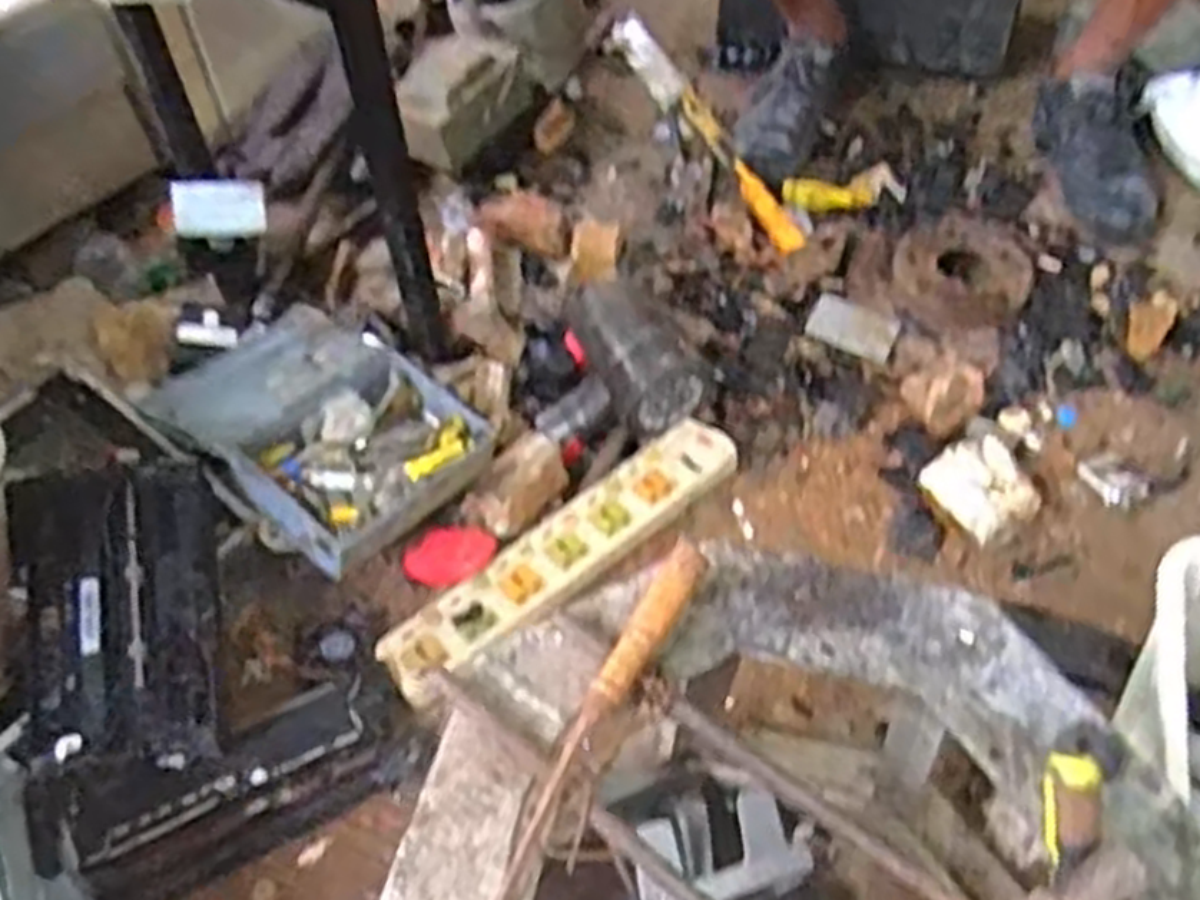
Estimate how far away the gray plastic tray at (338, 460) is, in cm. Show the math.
Opposite edges: (240, 343), (423, 519)
Physical size ≈ 25.9 cm
Apparent size = √((423 - 240)² + (519 - 343)²) = 254 px
Focal length ≈ 1120 px
Distance from the camera = focal length × physical size / apparent size = 1120 × 25.9 / 254 = 114.2 cm
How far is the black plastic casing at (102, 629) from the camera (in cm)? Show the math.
Opposite edges: (113, 467), (113, 750)
Physical size ≈ 24.6 cm
Apparent size = 750 - 467 = 283 px
Distance from the camera = focal length × physical size / apparent size = 1120 × 24.6 / 283 = 97.4 cm
